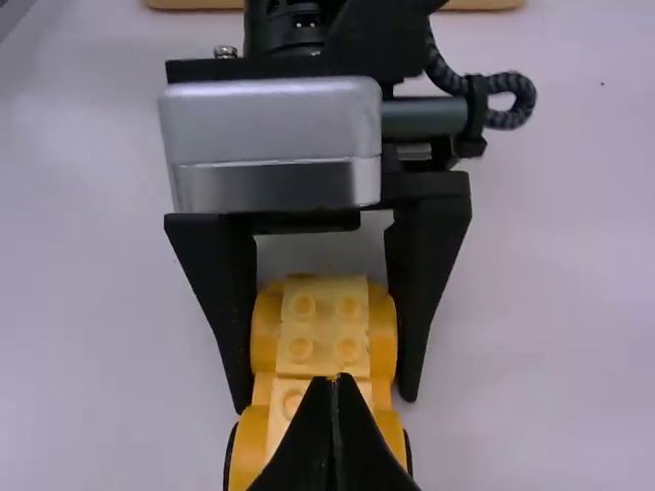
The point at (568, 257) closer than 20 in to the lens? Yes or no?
yes
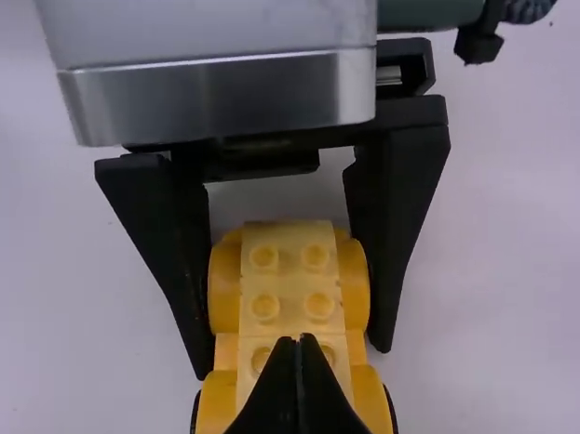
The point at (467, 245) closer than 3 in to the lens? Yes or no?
no
